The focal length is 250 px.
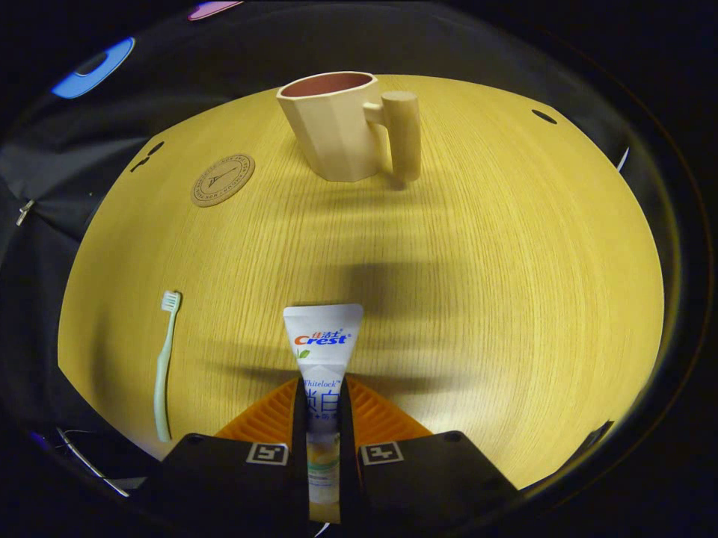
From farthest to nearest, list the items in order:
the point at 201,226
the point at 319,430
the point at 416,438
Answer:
the point at 201,226, the point at 319,430, the point at 416,438

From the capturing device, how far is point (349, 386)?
0.123m

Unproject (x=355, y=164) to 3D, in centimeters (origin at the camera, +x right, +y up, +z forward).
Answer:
(0.0, 9.6, 17.7)

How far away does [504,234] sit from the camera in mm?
163

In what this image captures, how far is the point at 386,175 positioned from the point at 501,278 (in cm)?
13.3

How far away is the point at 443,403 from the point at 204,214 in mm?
285

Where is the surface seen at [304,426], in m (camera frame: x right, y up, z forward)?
(-0.021, -0.079, 0.083)

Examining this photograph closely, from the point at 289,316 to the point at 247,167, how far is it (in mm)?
202

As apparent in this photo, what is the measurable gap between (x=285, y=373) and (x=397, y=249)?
124mm

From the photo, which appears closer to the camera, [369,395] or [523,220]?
[369,395]

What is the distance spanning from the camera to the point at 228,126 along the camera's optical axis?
0.962 ft

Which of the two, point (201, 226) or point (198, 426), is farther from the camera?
point (201, 226)

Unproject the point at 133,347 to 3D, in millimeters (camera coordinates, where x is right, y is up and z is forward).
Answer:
(-236, -97, 158)

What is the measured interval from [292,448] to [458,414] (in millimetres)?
108

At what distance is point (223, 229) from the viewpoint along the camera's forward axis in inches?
7.77

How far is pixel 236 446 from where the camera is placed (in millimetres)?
54

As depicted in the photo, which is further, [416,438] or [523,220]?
[523,220]

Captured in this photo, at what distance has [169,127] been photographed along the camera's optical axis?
15.66 inches

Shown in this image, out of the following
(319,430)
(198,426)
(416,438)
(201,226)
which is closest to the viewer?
(416,438)

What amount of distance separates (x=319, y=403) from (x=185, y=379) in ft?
0.421

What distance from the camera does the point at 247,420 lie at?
0.080m

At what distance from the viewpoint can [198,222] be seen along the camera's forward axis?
0.208 metres

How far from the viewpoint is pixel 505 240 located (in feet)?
0.527
